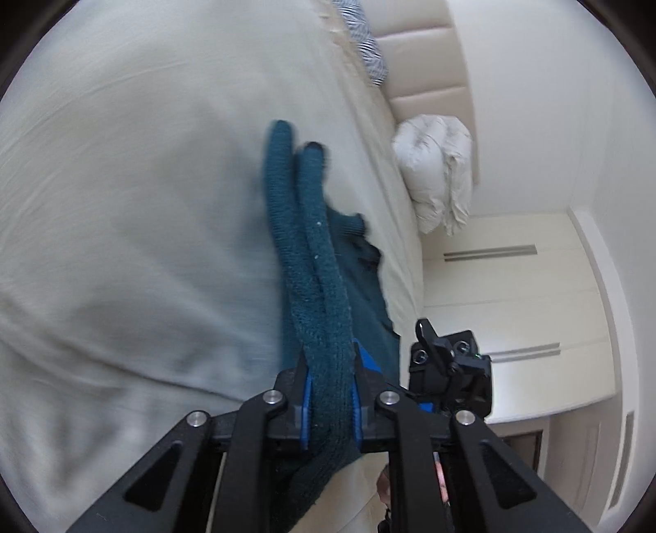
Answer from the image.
Operator: I want the one farther from the camera, the spot at pixel <519, 310> or the spot at pixel <335, 310>.
Robot: That's the spot at pixel <519, 310>.
Operator: Depth to the spot at pixel <292, 191>, please.
Robot: Estimated at 0.128 m.
Operator: What's the depth to the spot at pixel <504, 266>?
Robot: Around 1.864 m.
Operator: Let me know the depth of the spot at pixel <160, 184>.
Robot: Depth: 0.084 m.
Operator: Tell me if the spot at pixel <296, 376> is nearer to the camera than 0.2 m. Return a boolean.
Robot: true
